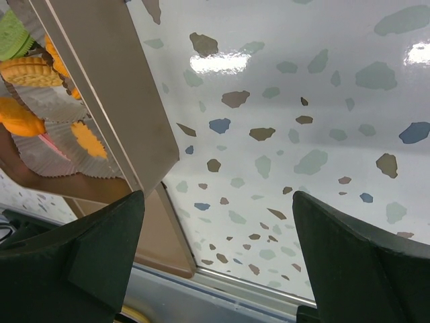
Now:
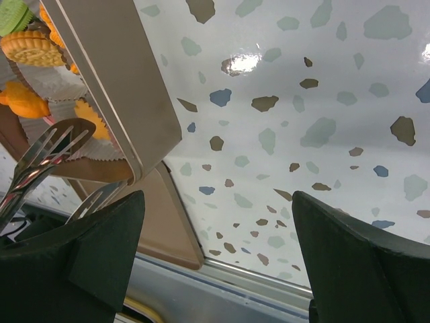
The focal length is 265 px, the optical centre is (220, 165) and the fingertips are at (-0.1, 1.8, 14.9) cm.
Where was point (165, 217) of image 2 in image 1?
[159, 229]
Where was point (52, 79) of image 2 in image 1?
[48, 97]
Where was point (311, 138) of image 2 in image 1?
[304, 166]
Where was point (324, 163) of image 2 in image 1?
[315, 188]
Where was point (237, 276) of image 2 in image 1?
[228, 284]
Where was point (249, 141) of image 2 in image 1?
[245, 165]
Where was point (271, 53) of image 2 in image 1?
[269, 91]
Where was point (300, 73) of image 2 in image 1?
[297, 110]
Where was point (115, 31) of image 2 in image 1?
[120, 63]
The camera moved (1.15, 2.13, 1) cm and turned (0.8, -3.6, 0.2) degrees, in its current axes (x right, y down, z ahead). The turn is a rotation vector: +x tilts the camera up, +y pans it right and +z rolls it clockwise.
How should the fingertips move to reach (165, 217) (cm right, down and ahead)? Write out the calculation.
In image 1: (159, 229)
Lens distortion: small
Corrected for the turn = (159, 229) rotated by (-0.8, 3.6, -0.2) degrees = (176, 232)
Parallax in y = 232 - 217 = 15 px
Pixels from centre = 232 - 165 = 67 px
Depth = (focal length × move down - pixels from centre × move ahead) / parallax = (265 × 2.13 - 67 × 1) / 15 = (564.45 - 67) / 15 = 497.45 / 15 = 33.2 cm
Right of the camera = (x - centre x) × depth / focal length = (165 - 220) × 33.2 / 265 = -6.9 cm
Down from the camera = (y - centre y) × depth / focal length = (217 - 165) × 33.2 / 265 = 6.5 cm
From the fingertips = (right, down, depth) - fingertips = (-6.9, 6.5, 33.2) - (-0.1, 1.8, 14.9) = (-6.8, 4.7, 18.3) cm
Between the fingers? no
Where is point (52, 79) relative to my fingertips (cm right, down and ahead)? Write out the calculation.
In image 1: (48, 97)
Lens distortion: small
Corrected for the turn = (48, 97) rotated by (-0.8, 3.6, -0.2) degrees = (71, 104)
Parallax in y = 104 - 79 = 25 px
Pixels from centre = 104 - 165 = -61 px
Depth = (focal length × move down - pixels from centre × move ahead) / parallax = (265 × 2.13 - (-61) × 1) / 25 = (564.45 - (-61)) / 25 = 625.45 / 25 = 25.0 cm
Right of the camera ≈ -16.0 cm
Down from the camera ≈ -8.2 cm
From the fingertips = (right, down, depth) - fingertips = (-16.0, -8.2, 25.0) - (-0.1, 1.8, 14.9) = (-15.9, -10.0, 10.1) cm
Between the fingers? no
